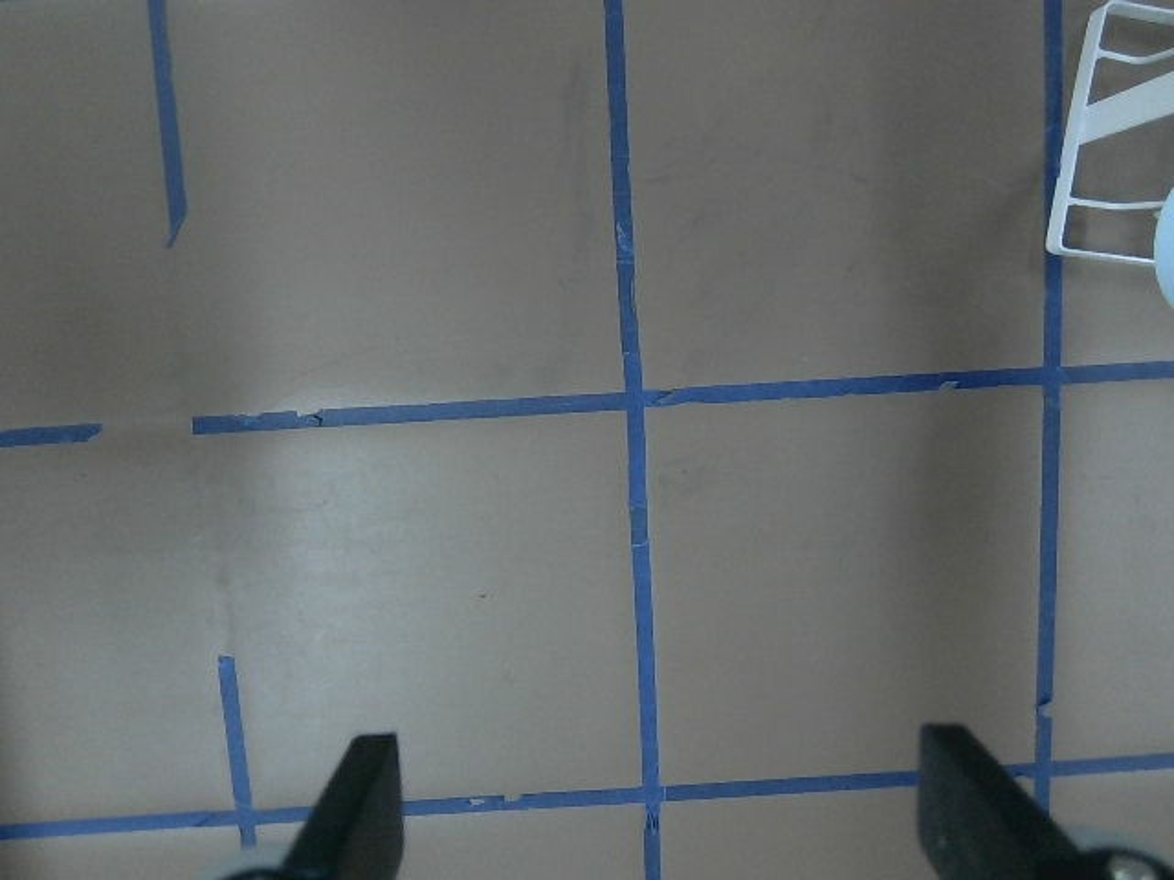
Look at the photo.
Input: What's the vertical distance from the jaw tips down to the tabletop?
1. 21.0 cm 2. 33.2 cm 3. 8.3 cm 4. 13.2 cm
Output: 2.
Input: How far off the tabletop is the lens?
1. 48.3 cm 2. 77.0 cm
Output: 1.
